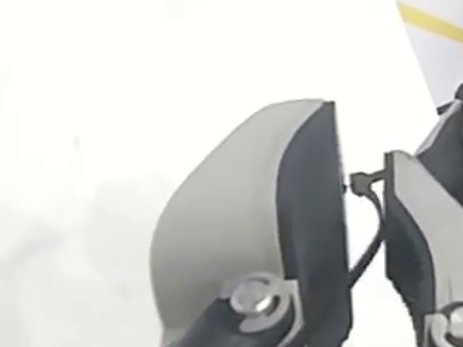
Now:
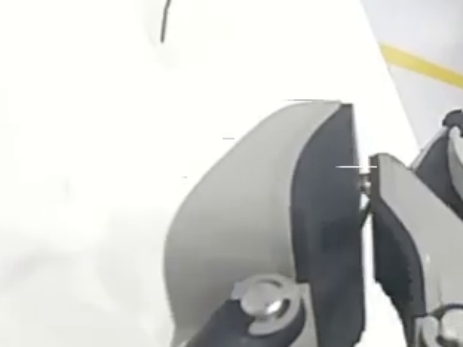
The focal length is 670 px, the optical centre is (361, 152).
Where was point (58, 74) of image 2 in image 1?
[63, 23]
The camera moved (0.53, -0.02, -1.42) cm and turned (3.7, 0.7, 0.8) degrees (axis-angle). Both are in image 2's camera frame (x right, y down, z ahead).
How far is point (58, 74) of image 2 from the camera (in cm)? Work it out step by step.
In image 1: (63, 23)
Lens distortion: small
With the camera's turn undone = (63, 23) rotated by (-3.7, -0.7, -0.8) degrees = (55, 71)
Disparity in x = 55 - 58 = -3 px, too small to triangulate
Depth ≈ 27.8 cm
